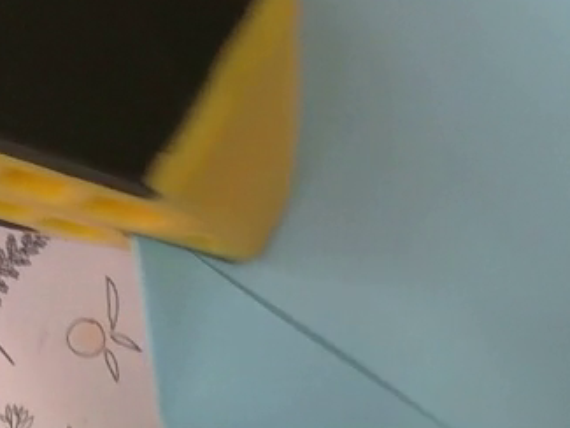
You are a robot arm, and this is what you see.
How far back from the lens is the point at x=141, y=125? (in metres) Close to 0.074 m.
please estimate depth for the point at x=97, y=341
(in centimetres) Estimated at 13.8 cm.
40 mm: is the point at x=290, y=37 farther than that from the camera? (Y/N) Y.
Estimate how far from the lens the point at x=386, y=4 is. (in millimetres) It's 177 mm away.
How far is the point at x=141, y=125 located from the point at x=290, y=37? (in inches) approx 1.1 in
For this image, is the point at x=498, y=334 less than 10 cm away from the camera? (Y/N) N.
